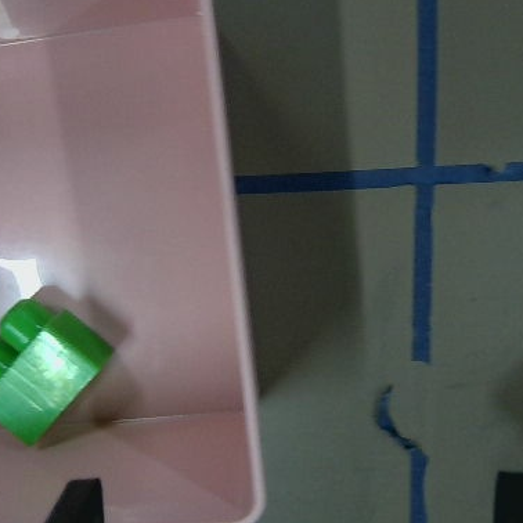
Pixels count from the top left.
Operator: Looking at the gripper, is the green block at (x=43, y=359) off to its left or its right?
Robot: left
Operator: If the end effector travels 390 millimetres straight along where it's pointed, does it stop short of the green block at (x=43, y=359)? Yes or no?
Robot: no
